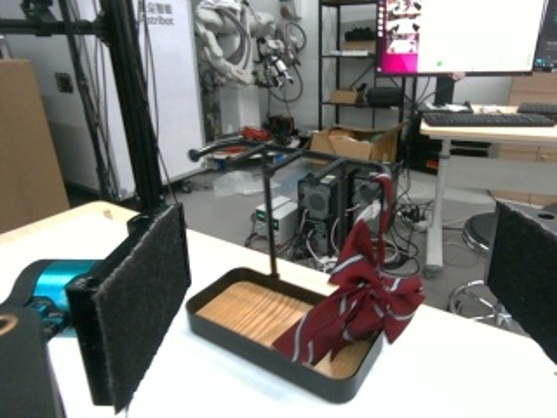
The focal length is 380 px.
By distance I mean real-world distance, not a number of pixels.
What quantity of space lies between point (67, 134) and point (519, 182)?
242.9 cm

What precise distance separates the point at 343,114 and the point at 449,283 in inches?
83.37

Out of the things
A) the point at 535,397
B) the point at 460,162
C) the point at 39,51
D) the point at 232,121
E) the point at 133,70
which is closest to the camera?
the point at 535,397

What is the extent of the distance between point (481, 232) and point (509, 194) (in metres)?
1.508

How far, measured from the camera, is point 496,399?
0.318 metres

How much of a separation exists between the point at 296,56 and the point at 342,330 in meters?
3.335

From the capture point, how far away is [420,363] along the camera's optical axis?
1.179 ft

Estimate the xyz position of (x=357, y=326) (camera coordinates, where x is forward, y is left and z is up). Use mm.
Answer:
(330, -70, -103)

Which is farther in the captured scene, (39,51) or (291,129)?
(291,129)

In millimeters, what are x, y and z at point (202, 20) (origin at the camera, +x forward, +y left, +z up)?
(2587, 511, 1284)

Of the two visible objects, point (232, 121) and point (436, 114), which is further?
point (232, 121)

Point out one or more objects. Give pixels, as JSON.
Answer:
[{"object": "striped tie", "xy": [359, 302]}]

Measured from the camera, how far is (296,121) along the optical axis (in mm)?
3606

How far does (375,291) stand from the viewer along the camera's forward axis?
315 mm

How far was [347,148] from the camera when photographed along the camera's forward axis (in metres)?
2.658

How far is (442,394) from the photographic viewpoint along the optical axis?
0.326 meters

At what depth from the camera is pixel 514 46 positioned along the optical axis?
56.23 inches

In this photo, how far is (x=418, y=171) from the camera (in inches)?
113.17
